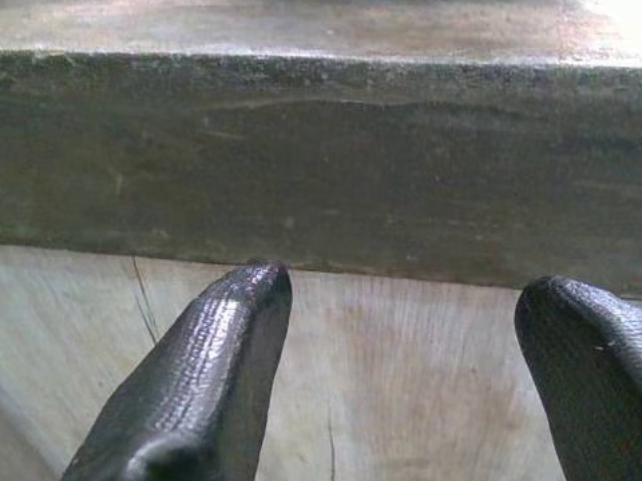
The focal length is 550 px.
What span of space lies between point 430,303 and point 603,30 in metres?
0.117

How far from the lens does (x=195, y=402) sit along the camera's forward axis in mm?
63

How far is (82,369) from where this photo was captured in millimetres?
324

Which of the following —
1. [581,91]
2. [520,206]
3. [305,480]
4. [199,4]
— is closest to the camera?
[581,91]

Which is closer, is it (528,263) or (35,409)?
(528,263)

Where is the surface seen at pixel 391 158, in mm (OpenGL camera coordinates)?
(20, 23, -154)

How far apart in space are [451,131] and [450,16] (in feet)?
0.140

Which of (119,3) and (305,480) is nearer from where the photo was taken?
(119,3)

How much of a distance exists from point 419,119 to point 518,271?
0.064 metres

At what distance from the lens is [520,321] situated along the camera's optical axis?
10.3 centimetres

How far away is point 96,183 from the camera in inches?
7.34

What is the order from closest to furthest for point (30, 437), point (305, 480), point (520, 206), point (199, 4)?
point (520, 206) → point (199, 4) → point (305, 480) → point (30, 437)

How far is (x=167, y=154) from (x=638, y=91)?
0.132m

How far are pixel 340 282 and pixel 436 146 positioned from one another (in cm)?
8.7

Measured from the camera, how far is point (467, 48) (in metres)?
0.139

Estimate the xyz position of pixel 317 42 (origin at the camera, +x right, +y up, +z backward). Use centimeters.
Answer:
(-0.1, 5.4, -15.0)

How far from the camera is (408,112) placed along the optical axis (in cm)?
14.4

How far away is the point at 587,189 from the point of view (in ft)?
0.479

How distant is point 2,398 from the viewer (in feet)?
1.237

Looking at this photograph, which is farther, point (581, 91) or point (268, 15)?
point (268, 15)

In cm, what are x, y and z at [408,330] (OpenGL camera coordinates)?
(3.8, -3.9, -23.4)

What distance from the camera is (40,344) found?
1.026ft
